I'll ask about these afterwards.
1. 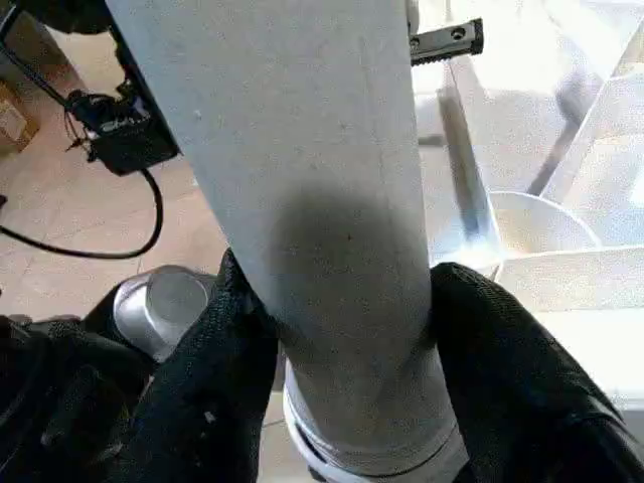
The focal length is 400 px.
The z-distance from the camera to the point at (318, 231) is 6.8 cm.
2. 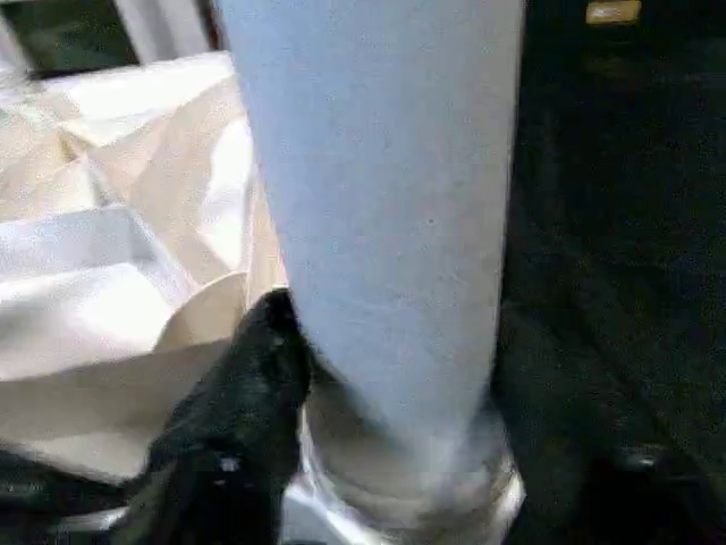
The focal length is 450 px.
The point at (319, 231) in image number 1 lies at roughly 6.8 cm from the camera.
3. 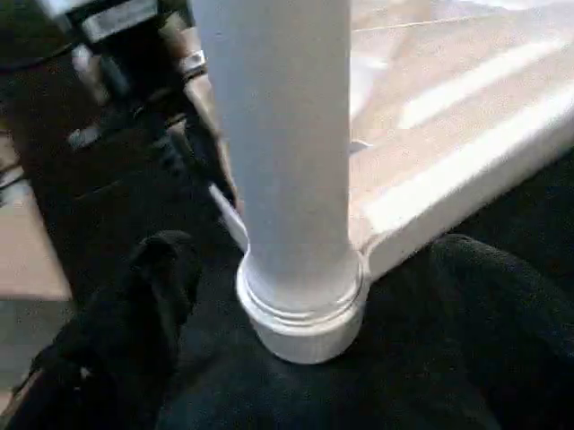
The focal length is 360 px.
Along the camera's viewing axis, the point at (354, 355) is 18.8 cm out.
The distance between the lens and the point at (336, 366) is 18.4 cm.
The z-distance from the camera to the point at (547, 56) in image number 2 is 59.5 cm.
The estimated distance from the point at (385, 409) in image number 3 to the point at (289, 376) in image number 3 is 5.0 cm.
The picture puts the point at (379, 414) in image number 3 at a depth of 16.6 cm.
